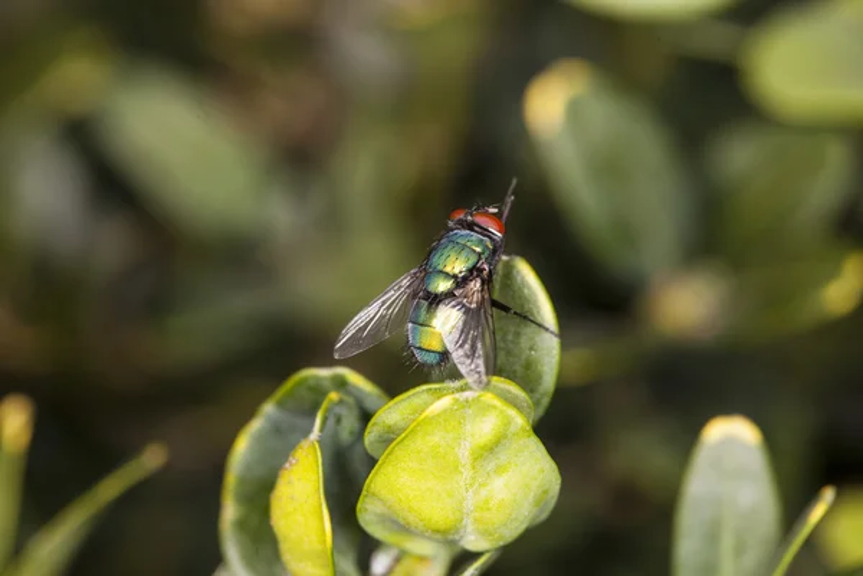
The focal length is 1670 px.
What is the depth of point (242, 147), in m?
0.124
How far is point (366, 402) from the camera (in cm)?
7.4
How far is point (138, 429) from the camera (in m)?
0.116
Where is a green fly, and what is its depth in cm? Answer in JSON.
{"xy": [443, 300], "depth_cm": 8.3}
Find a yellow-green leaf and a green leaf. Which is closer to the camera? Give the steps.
Yellow-green leaf: pixel (460, 478), depth ≈ 6.7 cm
Green leaf: pixel (609, 169), depth ≈ 10.8 cm
Comparison: 6.7 < 10.8
Answer: yellow-green leaf
